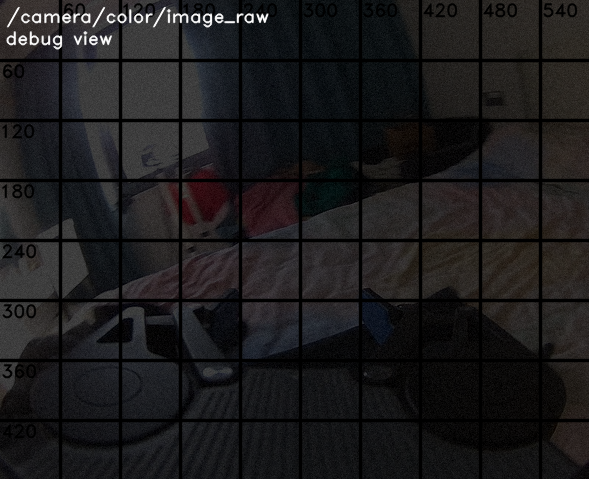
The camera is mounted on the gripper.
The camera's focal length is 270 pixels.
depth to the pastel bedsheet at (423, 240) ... 1.7ft
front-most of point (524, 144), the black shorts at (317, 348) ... The black shorts at (317, 348)
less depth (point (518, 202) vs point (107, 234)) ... Point (518, 202)
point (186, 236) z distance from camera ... 4.1ft
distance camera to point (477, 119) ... 4.5ft
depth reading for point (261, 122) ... 5.1ft
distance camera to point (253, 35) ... 4.7ft
